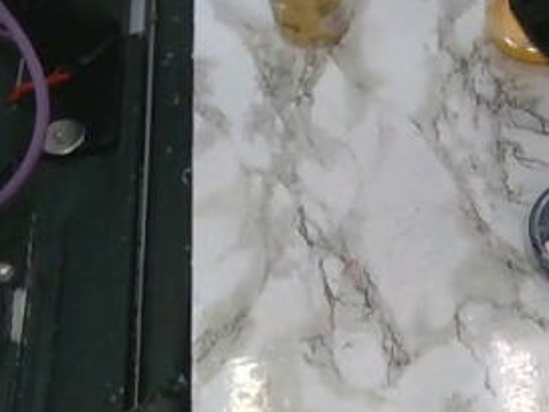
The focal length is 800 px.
Compute the norm of the vector from pixel column 396, row 164 to pixel column 495, row 97. In metres, please.

The distance from pixel column 396, row 164 to pixel column 495, row 97 is 0.081 metres.

Find the real distance, not the image one, between pixel column 384, row 146 and pixel column 233, row 128. In metres, please.

A straight line from pixel column 384, row 146 to pixel column 233, row 128 would be 0.102 metres long.

How far apart, point to point, are pixel column 186, row 7 and pixel column 315, row 57? In metres, please.

The distance separating pixel column 186, row 7 and pixel column 315, row 57 is roughly 0.120 metres.

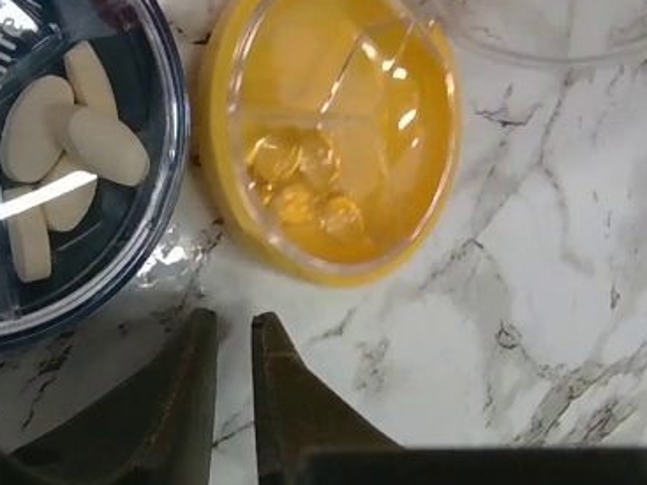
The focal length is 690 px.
Compute the norm of the vector from pixel column 185, row 263 to pixel column 307, row 362. In metres, please.

The distance from pixel column 185, row 263 to pixel column 307, row 362 is 0.045 metres.

Find the real distance, not the image one, between pixel column 157, row 401 and pixel column 110, row 177. In metres, please.

A straight line from pixel column 157, row 401 to pixel column 110, row 177 would be 0.044 metres long.

How far apart, point to point, are pixel column 37, row 52 and pixel column 503, row 14? In metres, please.

The distance separating pixel column 37, row 52 and pixel column 503, row 14 is roughly 0.149 metres.

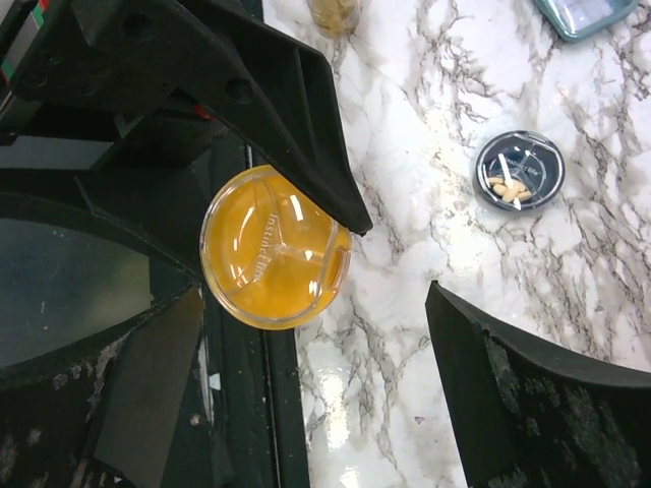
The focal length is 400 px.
Compute the norm of the vector from pixel column 636, row 348 to pixel column 114, row 51. In metres, please.

The distance from pixel column 636, row 348 to pixel column 114, row 51 is 0.409 metres.

Find the real distance, not the image one, between pixel column 90, row 370 and pixel column 570, row 234. In metres, please.

A straight line from pixel column 90, row 370 to pixel column 570, row 234 would be 0.384 metres long.

How far apart, point to point, are pixel column 516, row 154 and pixel column 276, row 68? In metres, please.

The distance separating pixel column 516, row 154 and pixel column 276, row 68 is roughly 0.283 metres.

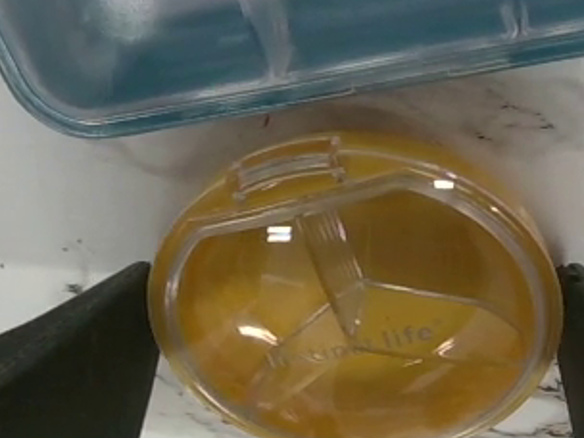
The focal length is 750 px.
Compute the norm of the vector from pixel column 273, row 408 to pixel column 133, row 314. In metres, please.

The distance from pixel column 273, row 408 to pixel column 133, row 314 is 0.031 metres.

Find the real distance, not the image one, between pixel column 239, row 406 and pixel column 413, row 316. In metres, please.

A straight line from pixel column 239, row 406 to pixel column 413, row 316 would be 0.038 metres long.

How far apart, point to point, are pixel column 471, row 45 and pixel column 141, row 4? In metres, please.

The distance separating pixel column 471, row 45 and pixel column 141, row 4 is roughly 0.052 metres.

